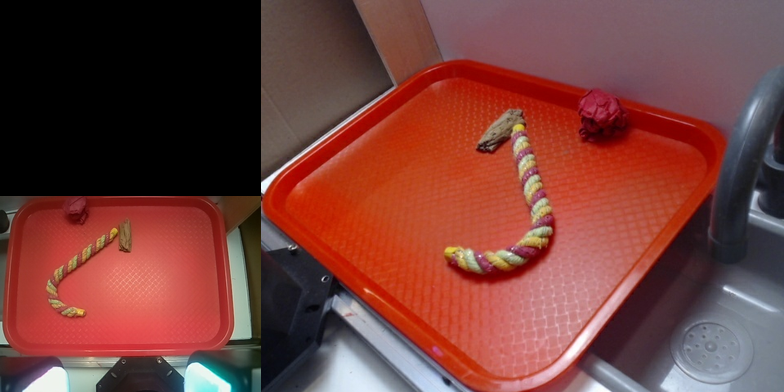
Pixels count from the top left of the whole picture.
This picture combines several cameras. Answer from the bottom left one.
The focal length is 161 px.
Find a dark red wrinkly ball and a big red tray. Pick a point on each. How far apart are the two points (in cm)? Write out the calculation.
Dark red wrinkly ball: at (75, 208), depth: about 27.7 cm
Big red tray: at (178, 310), depth: about 28.6 cm
Gap in the image plane: about 25.9 cm
Depth gap = 28.6 - 27.7 = 0.9 cm
Straight-line distance = sqrt(gap in the image plane^2 + depth gap^2) = sqrt(25.9^2 + 0.9^2) = 25.9 cm
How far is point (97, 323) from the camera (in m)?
0.29
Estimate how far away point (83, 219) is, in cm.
30.0
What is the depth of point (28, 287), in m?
0.30
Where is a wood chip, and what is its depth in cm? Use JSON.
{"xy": [125, 235], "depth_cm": 28.7}
